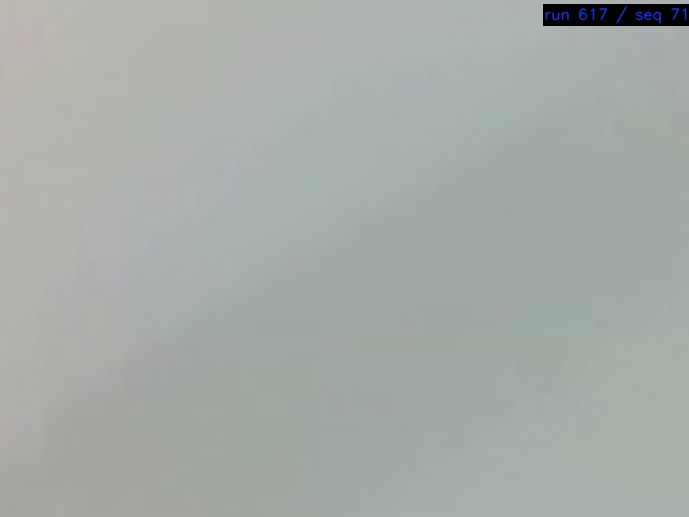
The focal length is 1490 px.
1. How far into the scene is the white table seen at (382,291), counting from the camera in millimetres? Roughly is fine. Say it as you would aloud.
five hundred twelve millimetres
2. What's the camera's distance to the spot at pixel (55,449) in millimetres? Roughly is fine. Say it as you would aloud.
four hundred ninety-eight millimetres
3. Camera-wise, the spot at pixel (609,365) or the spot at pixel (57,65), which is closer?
the spot at pixel (57,65)
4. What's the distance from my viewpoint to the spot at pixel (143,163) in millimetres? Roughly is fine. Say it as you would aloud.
four hundred forty-five millimetres
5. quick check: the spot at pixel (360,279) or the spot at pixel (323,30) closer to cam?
the spot at pixel (323,30)
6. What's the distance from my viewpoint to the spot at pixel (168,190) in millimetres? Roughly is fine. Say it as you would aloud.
four hundred fifty-six millimetres
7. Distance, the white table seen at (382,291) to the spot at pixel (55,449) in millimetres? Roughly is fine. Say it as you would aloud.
one hundred nineteen millimetres
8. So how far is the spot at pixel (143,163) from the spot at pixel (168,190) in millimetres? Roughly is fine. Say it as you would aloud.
fourteen millimetres
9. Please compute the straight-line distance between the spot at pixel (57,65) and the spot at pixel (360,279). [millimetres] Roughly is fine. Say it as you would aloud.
one hundred forty-six millimetres
